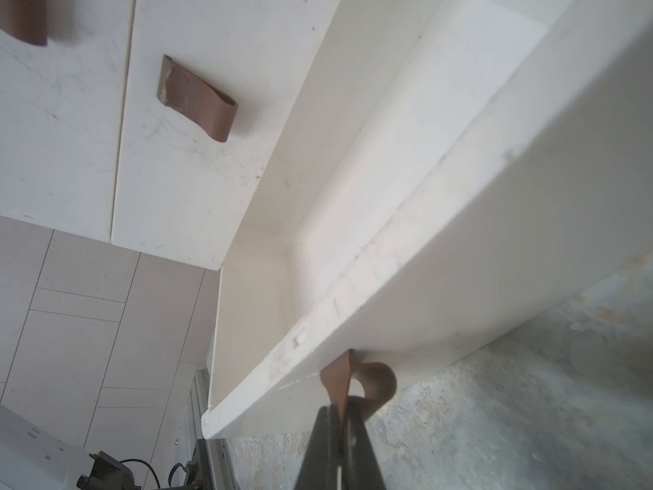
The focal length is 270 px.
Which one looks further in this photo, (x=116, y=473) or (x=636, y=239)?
(x=116, y=473)

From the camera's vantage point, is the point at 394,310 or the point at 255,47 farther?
the point at 255,47

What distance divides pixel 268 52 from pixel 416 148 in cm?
10.0

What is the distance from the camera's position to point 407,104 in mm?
185

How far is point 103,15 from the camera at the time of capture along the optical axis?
138 mm

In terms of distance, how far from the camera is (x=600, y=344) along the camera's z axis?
0.271ft

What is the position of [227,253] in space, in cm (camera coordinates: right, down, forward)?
(-9.0, 0.8, 25.3)

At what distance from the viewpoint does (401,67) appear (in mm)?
195

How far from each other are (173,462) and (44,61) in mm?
712

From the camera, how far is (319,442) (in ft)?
0.23

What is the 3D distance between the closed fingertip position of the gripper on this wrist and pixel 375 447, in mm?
77

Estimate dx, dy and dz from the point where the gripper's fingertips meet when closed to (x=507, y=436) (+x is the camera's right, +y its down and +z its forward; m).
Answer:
(0.064, 0.012, 0.004)

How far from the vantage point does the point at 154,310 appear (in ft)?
1.93

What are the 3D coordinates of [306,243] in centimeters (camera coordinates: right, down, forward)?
(-2.0, 0.0, 27.6)

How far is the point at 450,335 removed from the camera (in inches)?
3.65

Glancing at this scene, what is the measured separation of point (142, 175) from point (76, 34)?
6.8cm

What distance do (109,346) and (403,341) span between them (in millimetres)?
676

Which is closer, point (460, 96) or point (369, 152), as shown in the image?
point (460, 96)

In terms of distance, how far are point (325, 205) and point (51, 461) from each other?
1.165 feet

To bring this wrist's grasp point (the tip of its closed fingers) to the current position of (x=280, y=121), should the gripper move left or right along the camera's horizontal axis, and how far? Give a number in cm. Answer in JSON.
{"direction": "left", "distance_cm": 3.4}

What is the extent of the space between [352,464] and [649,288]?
0.322ft

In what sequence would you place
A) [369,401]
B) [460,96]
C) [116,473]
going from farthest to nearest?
[116,473]
[460,96]
[369,401]

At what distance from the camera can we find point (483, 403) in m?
0.11

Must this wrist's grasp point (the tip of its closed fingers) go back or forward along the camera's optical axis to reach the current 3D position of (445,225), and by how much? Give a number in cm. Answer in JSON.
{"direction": "back", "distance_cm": 4.3}

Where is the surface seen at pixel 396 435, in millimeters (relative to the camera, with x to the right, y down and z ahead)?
(37, 93, 138)

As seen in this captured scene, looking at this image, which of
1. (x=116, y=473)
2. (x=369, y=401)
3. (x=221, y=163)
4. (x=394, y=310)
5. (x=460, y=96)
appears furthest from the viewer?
(x=116, y=473)

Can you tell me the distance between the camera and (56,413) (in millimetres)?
523
